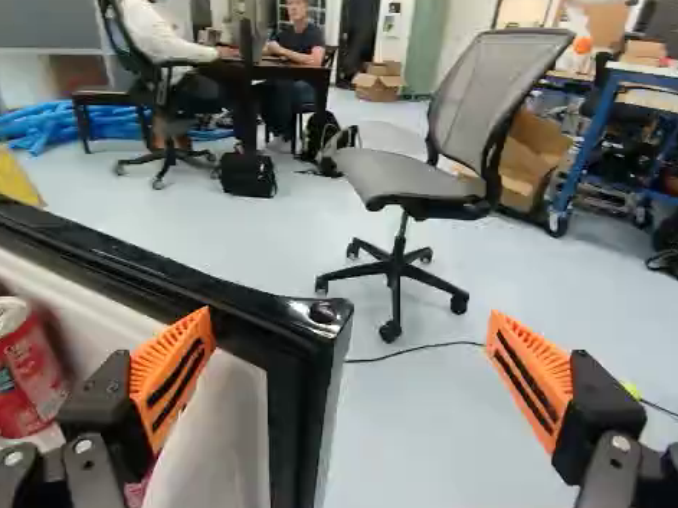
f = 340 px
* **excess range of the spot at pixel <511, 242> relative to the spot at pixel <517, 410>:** 3 feet
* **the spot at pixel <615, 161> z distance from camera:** 7 feet
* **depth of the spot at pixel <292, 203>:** 7 feet
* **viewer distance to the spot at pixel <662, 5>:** 15 feet
